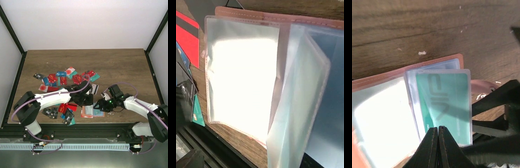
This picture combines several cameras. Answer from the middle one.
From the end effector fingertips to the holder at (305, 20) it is 83 mm.
